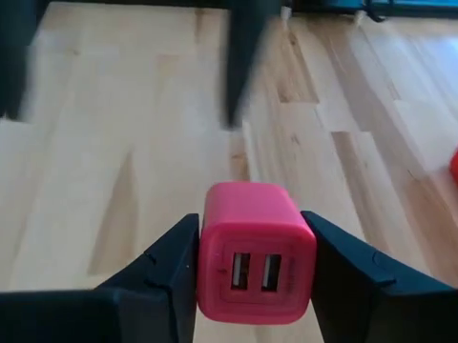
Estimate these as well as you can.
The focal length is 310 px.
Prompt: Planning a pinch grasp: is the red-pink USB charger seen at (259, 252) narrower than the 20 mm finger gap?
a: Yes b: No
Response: b

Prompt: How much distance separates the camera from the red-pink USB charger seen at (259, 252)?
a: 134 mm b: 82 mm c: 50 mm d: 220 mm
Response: b

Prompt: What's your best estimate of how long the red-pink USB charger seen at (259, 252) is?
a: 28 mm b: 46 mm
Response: b

